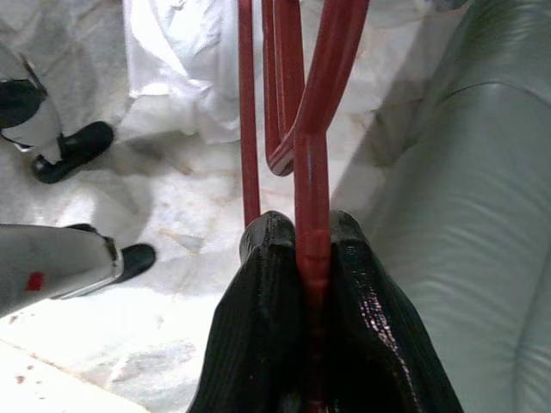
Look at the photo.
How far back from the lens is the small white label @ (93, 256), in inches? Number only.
Not in the image
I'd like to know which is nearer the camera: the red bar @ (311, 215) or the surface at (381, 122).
red bar @ (311, 215)
